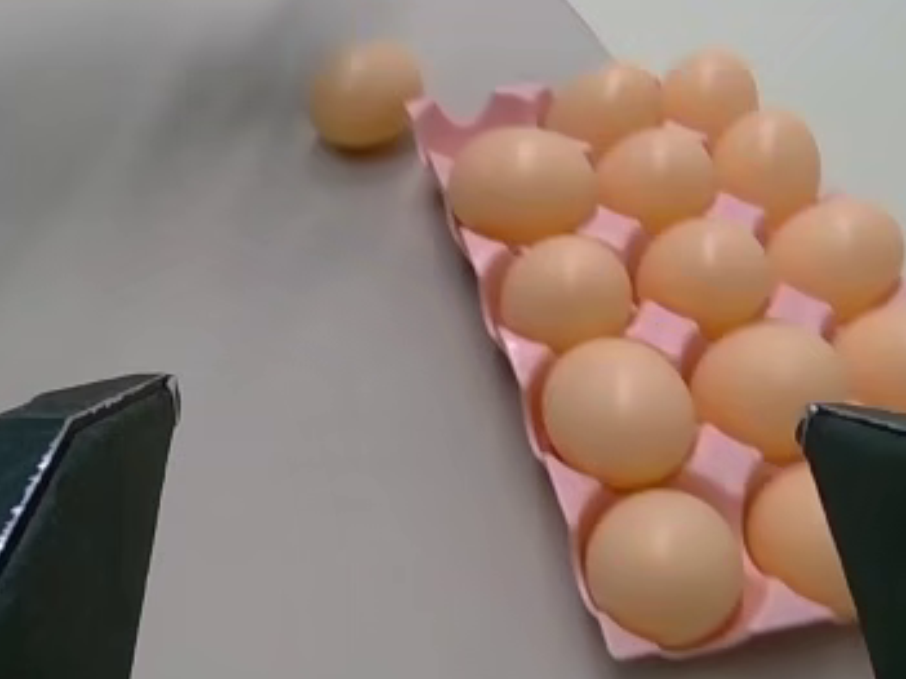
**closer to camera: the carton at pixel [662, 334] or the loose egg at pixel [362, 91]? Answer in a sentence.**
Of the carton at pixel [662, 334] and the loose egg at pixel [362, 91], the lower depth value goes to the carton.

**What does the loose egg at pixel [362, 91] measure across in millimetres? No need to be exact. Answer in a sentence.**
For the loose egg at pixel [362, 91], the width is 41 mm.

